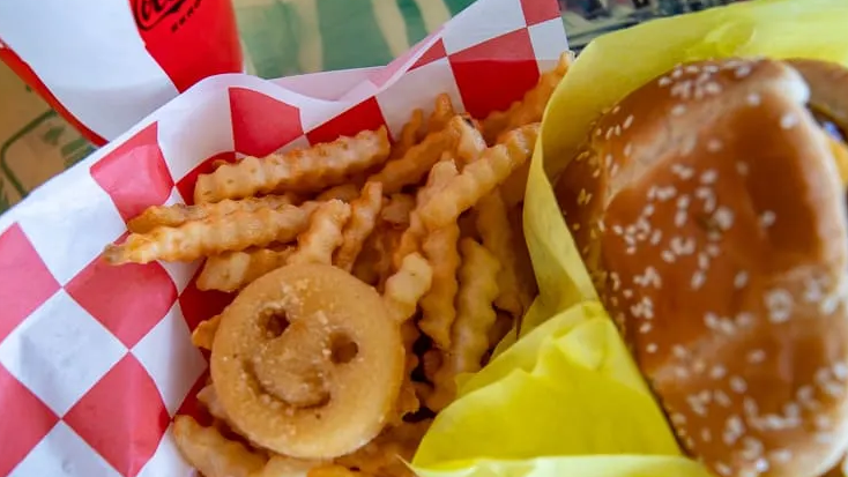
Depth of the pile of french fries from the viewer?

0.341 m.

distance from camera to the yellow wrapper under burger?

0.321 m.

Can you tell how far the sesame seed bun is from the camera?

0.276 m.

How far does the surface at column 714, row 416 lie from the point of view of this shot?

0.294 m.

